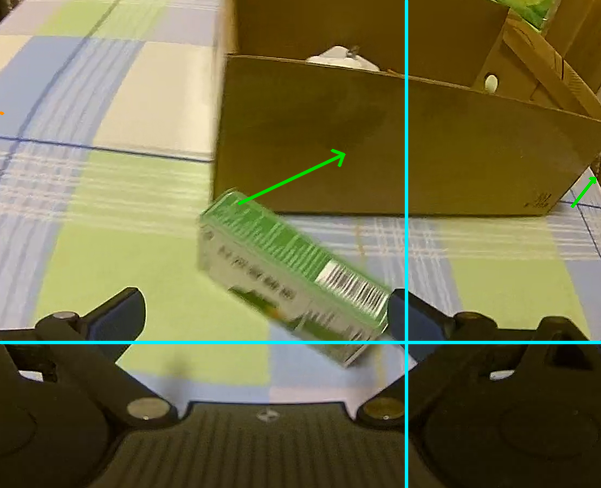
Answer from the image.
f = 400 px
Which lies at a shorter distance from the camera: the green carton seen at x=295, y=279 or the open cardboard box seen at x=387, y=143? green carton
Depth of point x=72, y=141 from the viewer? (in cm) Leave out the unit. 29
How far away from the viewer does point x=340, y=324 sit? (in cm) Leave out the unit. 21
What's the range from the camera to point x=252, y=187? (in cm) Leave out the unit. 27
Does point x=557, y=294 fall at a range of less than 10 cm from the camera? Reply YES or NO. NO
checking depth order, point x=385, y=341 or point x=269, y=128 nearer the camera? point x=269, y=128
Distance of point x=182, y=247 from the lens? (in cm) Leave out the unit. 26
